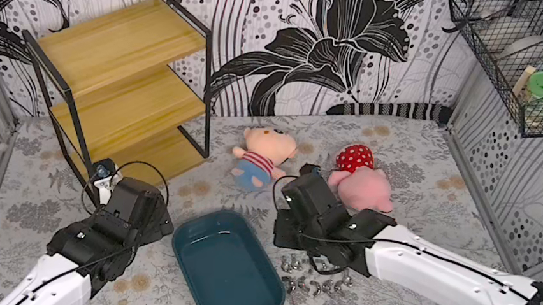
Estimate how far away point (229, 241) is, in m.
1.000
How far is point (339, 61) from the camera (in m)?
1.153
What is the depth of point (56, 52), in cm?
87.0
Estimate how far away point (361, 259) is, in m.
0.598
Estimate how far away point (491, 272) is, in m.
0.500
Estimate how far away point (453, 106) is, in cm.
122.9
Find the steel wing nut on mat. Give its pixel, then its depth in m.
(292, 265), 0.962 m
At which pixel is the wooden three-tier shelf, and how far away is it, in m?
(130, 84), 1.084 m
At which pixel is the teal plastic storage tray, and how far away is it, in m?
(236, 290), 0.928 m
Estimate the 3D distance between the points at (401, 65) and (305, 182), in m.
0.646
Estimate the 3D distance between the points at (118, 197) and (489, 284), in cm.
43.5
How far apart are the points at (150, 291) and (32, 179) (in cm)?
41.9
